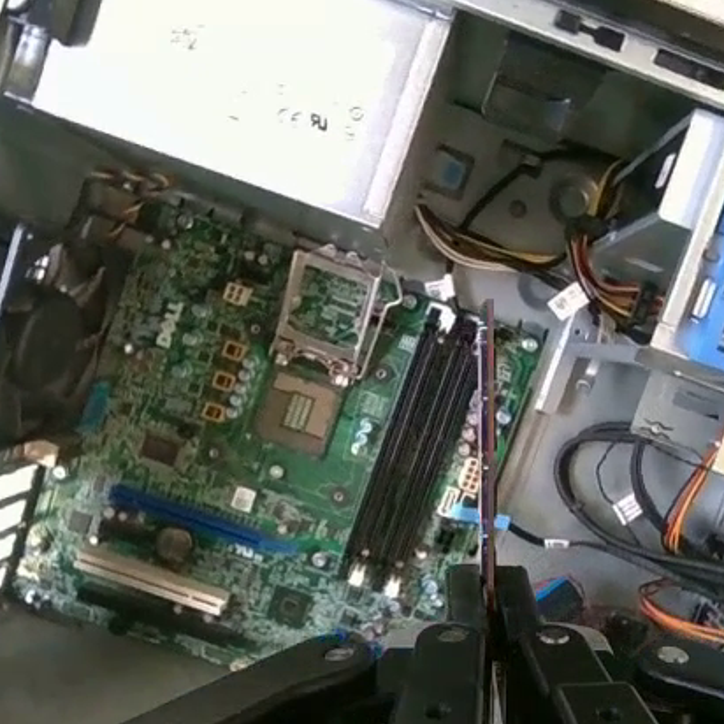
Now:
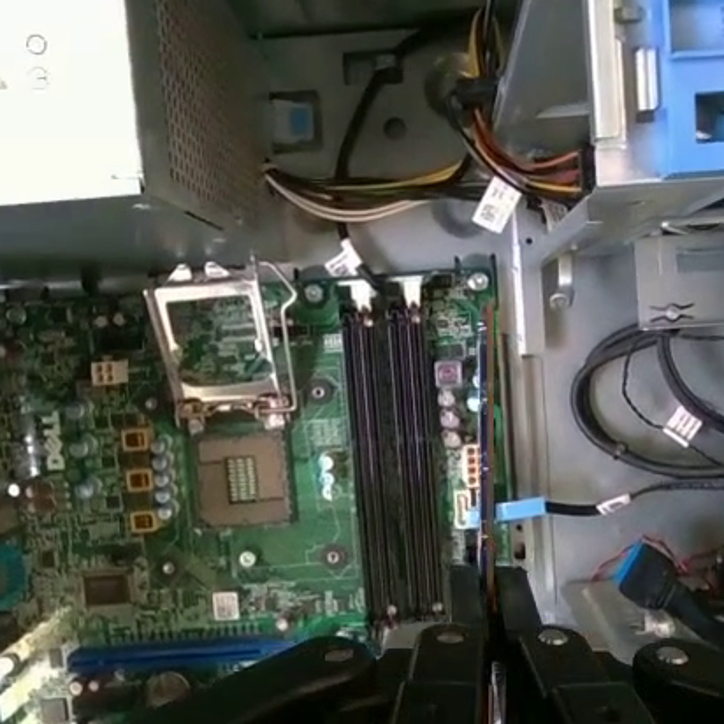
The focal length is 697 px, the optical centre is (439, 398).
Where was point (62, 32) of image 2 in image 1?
[373, 113]
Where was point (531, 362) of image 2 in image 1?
[541, 417]
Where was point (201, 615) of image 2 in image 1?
[221, 498]
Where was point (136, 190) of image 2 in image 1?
[375, 225]
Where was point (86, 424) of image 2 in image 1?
[201, 323]
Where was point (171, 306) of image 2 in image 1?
[306, 268]
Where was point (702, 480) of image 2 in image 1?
[624, 552]
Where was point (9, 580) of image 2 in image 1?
[91, 412]
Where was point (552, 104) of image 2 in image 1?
[637, 257]
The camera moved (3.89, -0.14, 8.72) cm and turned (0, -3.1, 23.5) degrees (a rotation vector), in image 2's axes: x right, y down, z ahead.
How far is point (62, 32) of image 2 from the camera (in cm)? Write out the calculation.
Match in image 1: (373, 113)
Lens distortion: small
Without the rotation = (373, 113) rotated by (0, 3.1, -23.5) degrees = (303, 157)
Disparity in x = 303 - 62 = 241 px
Pixels from centre = 303 - 439 = -136 px
Depth = (focal length * move right - pixels from centre * move ahead) / disparity = (697 * 3.89 - (-136) * 8.72) / 241 = (2711.33 - (-1185.92)) / 241 = 3897.25 / 241 = 16.2 cm
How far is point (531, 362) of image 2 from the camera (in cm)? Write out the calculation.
Match in image 1: (541, 417)
Lens distortion: small
Without the rotation = (541, 417) rotated by (0, 3.1, -23.5) degrees = (578, 367)
Disparity in x = 578 - 531 = 47 px
Pixels from centre = 578 - 439 = 139 px
Depth = (focal length * move right - pixels from centre * move ahead) / disparity = (697 * 3.89 - 139 * 8.72) / 47 = (2711.33 - 1212.08) / 47 = 1499.25 / 47 = 31.9 cm
